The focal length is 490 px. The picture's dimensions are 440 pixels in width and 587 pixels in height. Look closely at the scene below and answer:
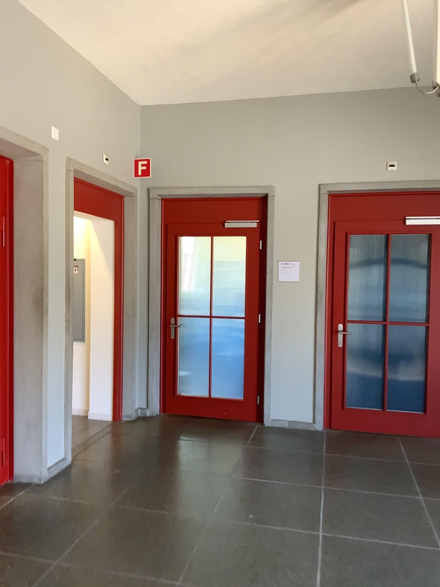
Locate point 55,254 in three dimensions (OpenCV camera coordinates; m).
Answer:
(-1.26, -0.25, 3.74)

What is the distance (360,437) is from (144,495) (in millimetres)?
2286

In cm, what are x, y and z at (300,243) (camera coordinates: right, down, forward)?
(83, -45, 496)

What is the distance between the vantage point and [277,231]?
5.00 m

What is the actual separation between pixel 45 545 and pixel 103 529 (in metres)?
0.34

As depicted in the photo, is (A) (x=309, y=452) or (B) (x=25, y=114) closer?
(B) (x=25, y=114)

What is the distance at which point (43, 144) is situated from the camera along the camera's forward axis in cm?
352

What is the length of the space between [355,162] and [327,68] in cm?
104

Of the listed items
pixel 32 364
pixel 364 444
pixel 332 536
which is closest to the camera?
pixel 332 536

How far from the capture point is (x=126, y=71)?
4297 millimetres

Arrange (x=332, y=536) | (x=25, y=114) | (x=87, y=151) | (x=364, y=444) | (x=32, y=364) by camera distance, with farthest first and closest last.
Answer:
(x=364, y=444) > (x=87, y=151) > (x=32, y=364) > (x=25, y=114) > (x=332, y=536)

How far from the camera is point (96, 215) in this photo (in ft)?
15.1

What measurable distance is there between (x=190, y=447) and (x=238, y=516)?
4.20 feet

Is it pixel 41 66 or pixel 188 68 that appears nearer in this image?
pixel 41 66

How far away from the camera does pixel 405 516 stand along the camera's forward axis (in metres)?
3.19

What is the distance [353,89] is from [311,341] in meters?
2.50

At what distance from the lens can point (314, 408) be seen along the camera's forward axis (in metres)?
4.94

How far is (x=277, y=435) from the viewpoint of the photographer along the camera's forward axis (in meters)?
4.71

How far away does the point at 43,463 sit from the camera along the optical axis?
363 centimetres

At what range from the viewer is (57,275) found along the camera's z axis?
3777 millimetres

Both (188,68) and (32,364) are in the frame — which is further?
(188,68)

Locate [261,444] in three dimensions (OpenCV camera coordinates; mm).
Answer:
(386, 1443, 4449)

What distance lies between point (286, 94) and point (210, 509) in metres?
3.86
